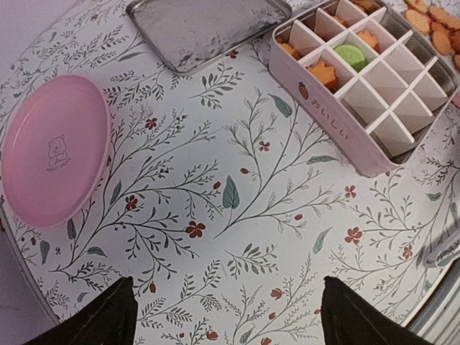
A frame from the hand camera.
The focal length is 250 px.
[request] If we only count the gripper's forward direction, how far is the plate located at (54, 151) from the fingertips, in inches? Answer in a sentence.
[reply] The plate located at (54, 151) is 7.3 inches ahead.
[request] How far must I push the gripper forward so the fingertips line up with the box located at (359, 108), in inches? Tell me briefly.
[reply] About 7.0 inches.
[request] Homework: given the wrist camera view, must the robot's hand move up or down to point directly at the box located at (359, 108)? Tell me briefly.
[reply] Needs to go up.
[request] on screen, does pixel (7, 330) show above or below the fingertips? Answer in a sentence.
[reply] In the picture, pixel (7, 330) is below the fingertips.
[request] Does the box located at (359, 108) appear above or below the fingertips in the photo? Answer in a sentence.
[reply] In the photo, the box located at (359, 108) is above the fingertips.
